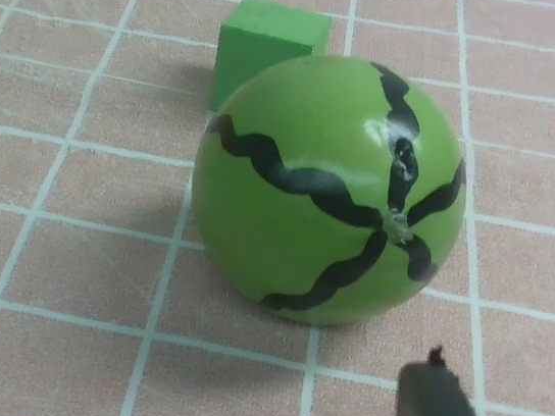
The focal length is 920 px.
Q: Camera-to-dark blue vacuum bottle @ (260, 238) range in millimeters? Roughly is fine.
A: This image doesn't seem to have a dark blue vacuum bottle in it.
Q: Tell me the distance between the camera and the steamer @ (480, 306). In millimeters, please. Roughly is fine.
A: The camera can't see the steamer from here.
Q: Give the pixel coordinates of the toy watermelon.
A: (326, 192)
